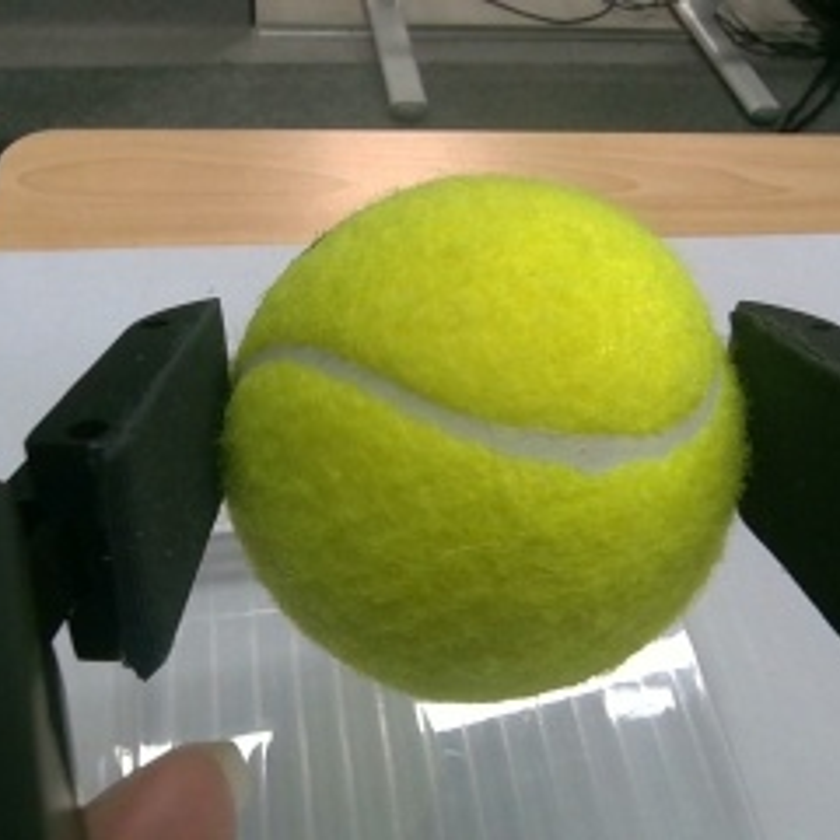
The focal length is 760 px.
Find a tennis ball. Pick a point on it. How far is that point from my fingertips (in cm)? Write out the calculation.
Where the fingertips would meet: pixel (460, 387), depth ≈ 10.8 cm
Tennis ball: pixel (484, 442), depth ≈ 6.5 cm
Forward = object depth - fingertip depth = 6.5 - 10.8 = -4.3 cm
Right of the fingertips ≈ 0.0 cm
Down from the fingertips ≈ 0.7 cm
Straight-line distance = √(forward² + right² + down²) = √((-4.3)² + 0.0² + 0.7²) = 4.4 cm
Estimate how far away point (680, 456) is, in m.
0.071
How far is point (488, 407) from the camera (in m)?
0.066
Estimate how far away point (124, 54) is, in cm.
152.2
